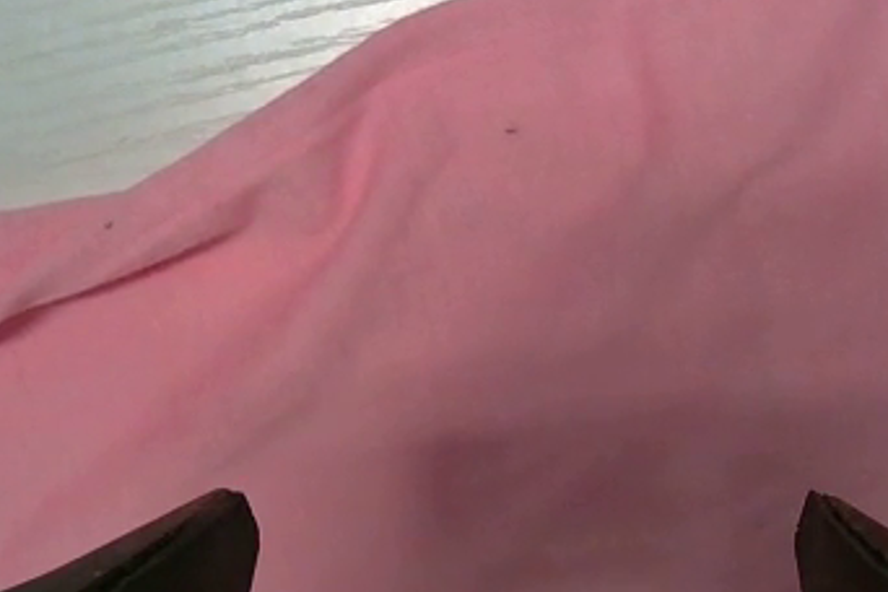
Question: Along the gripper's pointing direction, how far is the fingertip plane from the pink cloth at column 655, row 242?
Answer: 6.8 cm

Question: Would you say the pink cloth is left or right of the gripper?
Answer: Right

